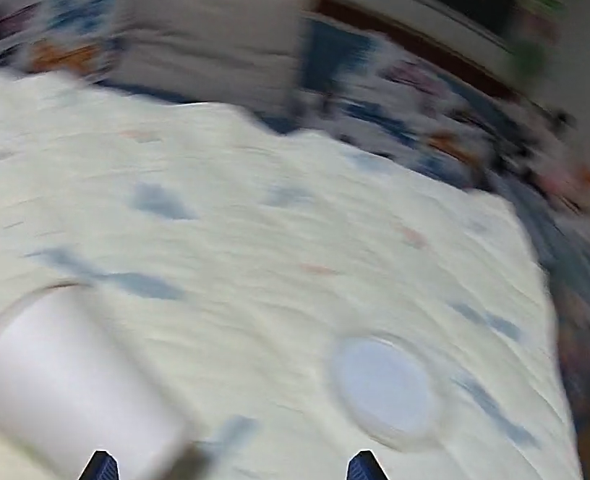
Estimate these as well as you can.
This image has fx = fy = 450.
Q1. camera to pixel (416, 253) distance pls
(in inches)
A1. 16.4 in

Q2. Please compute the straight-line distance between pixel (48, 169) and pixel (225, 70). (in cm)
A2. 113.5 cm

